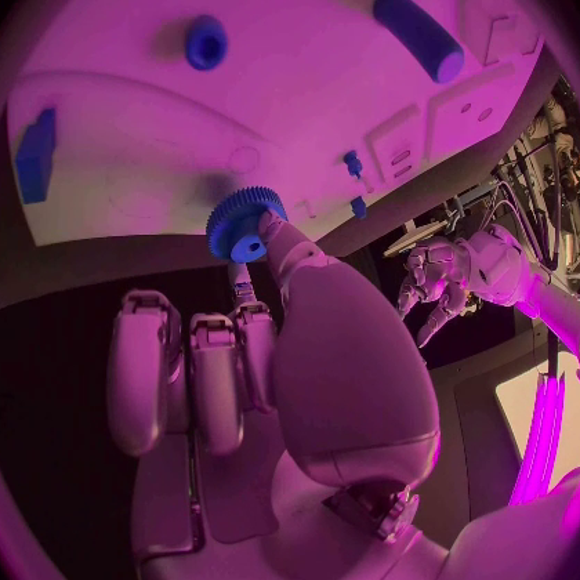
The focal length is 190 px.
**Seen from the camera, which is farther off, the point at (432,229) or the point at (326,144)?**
The point at (432,229)

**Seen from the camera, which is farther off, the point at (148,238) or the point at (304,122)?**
The point at (148,238)

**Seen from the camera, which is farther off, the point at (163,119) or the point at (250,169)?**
The point at (250,169)

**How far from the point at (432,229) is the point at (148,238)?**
Approx. 69.3 inches

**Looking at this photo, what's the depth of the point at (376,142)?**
Approx. 5.4 inches

